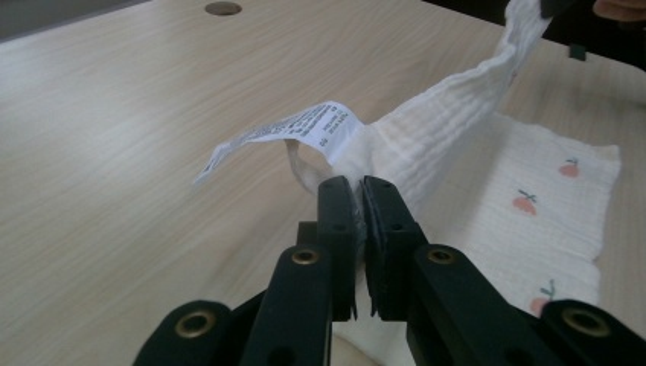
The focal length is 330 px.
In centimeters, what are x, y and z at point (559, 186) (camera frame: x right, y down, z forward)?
(19.5, 0.3, 27.0)

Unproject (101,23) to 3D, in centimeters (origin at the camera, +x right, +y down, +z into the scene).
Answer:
(-26.3, -18.9, 38.8)

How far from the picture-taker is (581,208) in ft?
0.843

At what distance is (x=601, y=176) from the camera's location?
0.933ft

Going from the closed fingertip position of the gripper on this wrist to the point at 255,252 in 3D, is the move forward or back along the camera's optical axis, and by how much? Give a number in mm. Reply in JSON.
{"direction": "forward", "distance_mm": 95}

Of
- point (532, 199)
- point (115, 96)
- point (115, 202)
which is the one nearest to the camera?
point (115, 202)

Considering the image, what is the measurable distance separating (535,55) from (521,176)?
25.5cm

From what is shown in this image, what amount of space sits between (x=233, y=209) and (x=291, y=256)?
16.8cm

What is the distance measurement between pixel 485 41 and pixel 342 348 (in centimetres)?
44.3

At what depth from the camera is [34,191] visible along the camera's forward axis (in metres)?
0.224

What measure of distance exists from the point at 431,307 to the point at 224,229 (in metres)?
0.179

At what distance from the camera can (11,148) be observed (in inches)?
9.78

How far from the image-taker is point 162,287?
18.9 cm

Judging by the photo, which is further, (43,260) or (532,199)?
(532,199)

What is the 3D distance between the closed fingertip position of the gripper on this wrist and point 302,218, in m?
0.118

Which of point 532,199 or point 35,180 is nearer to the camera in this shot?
point 35,180

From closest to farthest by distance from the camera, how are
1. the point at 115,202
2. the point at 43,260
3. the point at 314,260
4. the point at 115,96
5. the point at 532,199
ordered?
the point at 314,260 < the point at 43,260 < the point at 115,202 < the point at 532,199 < the point at 115,96

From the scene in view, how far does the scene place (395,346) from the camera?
0.178 meters

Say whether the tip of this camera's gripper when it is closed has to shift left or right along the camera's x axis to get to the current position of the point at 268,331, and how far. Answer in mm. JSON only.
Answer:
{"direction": "left", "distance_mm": 18}

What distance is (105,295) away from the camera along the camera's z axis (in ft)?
0.601

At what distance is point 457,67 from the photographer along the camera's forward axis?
1.287ft

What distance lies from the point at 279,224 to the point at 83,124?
19.3cm

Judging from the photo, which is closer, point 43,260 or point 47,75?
point 43,260

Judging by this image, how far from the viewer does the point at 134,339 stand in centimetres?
17.0

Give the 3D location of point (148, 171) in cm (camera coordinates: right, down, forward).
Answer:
(-13.0, -0.9, 24.6)

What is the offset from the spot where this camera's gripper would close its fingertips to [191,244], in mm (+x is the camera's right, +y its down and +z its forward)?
(-93, 31, 95)

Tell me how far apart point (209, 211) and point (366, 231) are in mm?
161
